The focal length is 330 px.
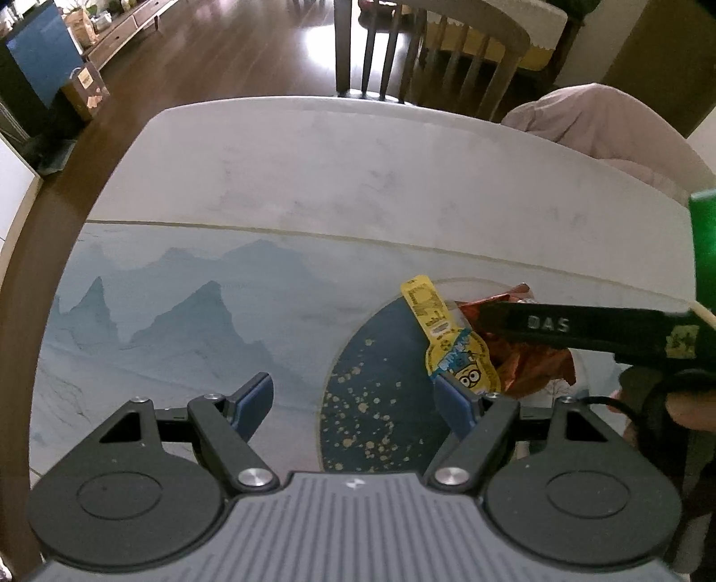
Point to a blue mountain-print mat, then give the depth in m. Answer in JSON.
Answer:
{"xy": [179, 314], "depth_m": 0.250}

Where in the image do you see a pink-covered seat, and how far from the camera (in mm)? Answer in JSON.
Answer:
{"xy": [604, 125], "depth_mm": 413}

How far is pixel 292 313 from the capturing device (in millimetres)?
254

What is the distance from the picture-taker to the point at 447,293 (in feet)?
0.87

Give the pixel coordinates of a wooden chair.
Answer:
[410,56]

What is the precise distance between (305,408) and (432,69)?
5.673ft

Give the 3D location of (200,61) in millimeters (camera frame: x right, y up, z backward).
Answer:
(-931, 1419, -1459)

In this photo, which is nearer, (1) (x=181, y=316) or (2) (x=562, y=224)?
(1) (x=181, y=316)

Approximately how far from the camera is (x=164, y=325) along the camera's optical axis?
246 mm

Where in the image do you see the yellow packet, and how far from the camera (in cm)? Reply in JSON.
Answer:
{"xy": [452, 340], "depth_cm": 24.3}

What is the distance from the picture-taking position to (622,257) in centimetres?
28.5

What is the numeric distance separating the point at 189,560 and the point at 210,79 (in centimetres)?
199.1

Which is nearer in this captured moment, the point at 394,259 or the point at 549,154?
the point at 394,259

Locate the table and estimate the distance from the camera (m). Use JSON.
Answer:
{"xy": [358, 156], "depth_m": 0.303}

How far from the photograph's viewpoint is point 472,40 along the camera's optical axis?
43.72 inches

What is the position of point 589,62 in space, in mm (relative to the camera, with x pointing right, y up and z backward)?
(1252, 1269, -1102)

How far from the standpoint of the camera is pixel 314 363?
244 mm

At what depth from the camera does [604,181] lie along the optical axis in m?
0.32

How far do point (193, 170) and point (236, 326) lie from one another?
0.572ft

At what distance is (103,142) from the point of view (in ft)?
4.06

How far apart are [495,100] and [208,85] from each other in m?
1.50

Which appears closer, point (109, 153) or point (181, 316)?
point (181, 316)
